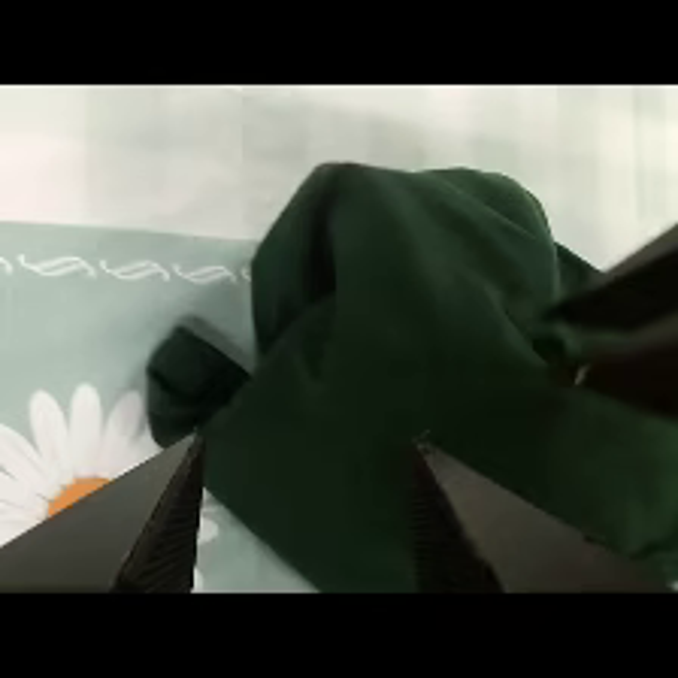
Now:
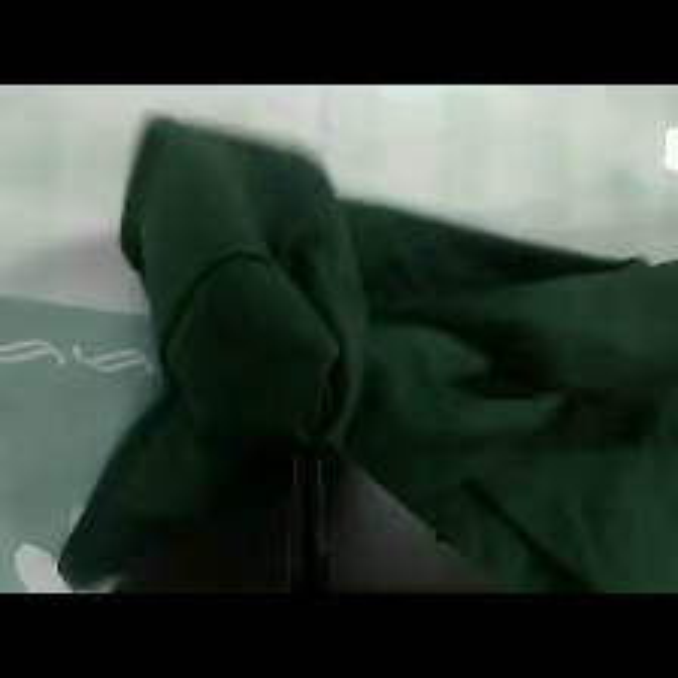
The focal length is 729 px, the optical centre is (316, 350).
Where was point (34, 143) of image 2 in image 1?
out of view
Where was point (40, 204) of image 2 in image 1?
out of view
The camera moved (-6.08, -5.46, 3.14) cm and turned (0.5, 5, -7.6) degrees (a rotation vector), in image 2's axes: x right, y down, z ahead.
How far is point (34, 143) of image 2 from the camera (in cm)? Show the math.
In image 1: out of view, so can't triangulate
Estimated depth ~ 26.1 cm
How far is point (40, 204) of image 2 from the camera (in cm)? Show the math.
In image 1: out of view, so can't triangulate
Estimated depth ~ 26.0 cm
